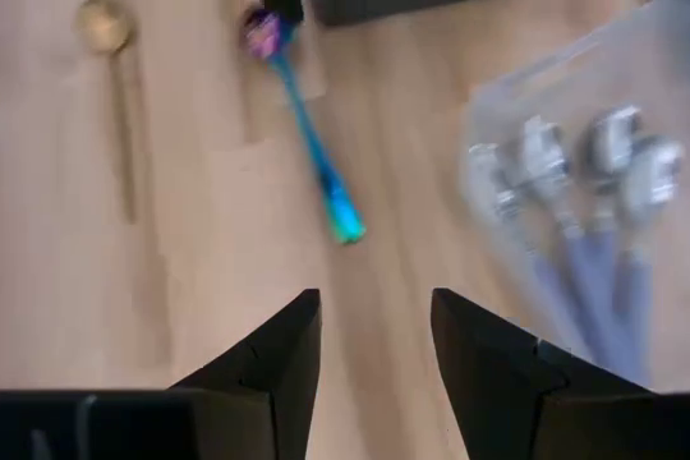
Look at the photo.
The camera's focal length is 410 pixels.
Estimate how much forward motion is left before the fingertips draw level with the slim gold spoon at (119, 102).
A: 9.0 in
B: 17.3 in
C: 32.9 in
D: 62.8 in
=> A
Whether the slim gold spoon at (119, 102) is to the gripper's right.
A: No
B: Yes
=> A
